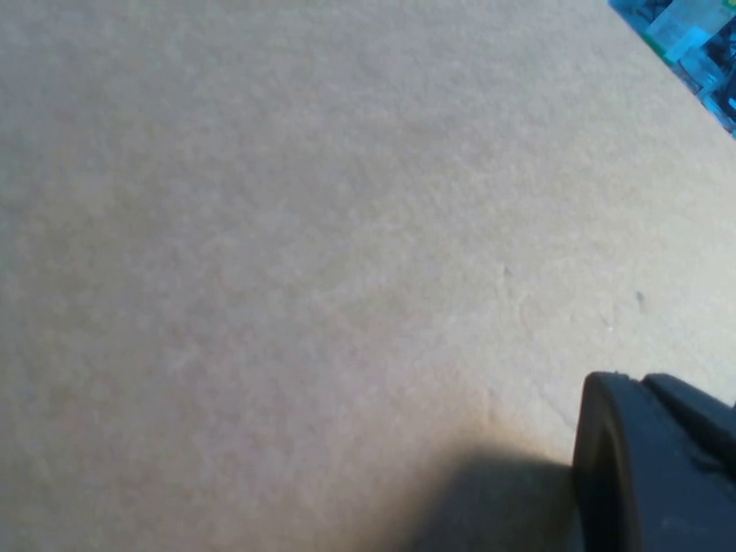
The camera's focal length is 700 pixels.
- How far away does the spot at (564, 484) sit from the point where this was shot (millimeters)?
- 119 mm.
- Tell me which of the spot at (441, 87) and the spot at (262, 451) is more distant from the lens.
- The spot at (441, 87).
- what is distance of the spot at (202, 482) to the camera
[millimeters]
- 85 mm.
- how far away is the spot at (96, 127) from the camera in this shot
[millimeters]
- 104 mm.
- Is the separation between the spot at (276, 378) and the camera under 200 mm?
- Yes.
